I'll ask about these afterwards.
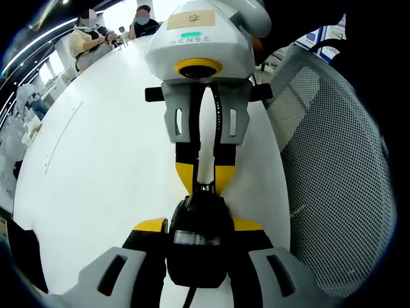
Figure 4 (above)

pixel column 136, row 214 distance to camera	0.16 m
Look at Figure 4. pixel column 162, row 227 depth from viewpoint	0.09 m
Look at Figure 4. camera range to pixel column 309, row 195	0.15 m
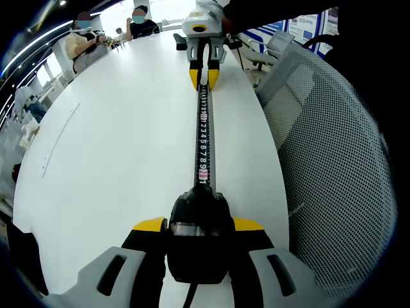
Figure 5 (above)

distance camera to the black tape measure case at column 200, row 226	0.08 m
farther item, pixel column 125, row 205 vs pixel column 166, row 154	pixel column 166, row 154
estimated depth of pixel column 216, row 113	0.24 m
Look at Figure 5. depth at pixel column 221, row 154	0.20 m
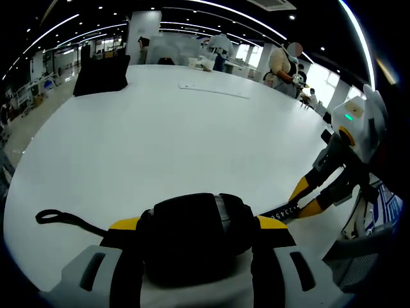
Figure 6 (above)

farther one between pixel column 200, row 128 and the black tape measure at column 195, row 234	pixel column 200, row 128
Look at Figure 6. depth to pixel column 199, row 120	0.30 m
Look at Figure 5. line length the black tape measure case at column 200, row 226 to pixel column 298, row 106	0.25 m
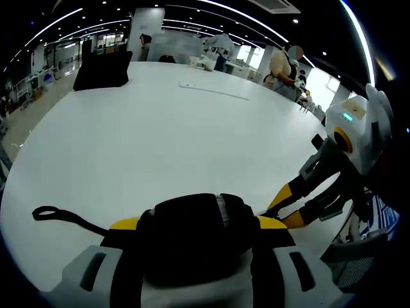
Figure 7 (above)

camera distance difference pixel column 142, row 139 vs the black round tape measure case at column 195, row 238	0.15 m
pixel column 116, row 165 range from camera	0.16 m
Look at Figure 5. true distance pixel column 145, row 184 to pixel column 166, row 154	0.06 m
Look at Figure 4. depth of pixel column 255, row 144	0.21 m
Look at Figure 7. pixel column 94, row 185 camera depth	0.13 m
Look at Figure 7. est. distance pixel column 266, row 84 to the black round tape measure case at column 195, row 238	1.63 m
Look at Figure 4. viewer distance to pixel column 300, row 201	0.16 m
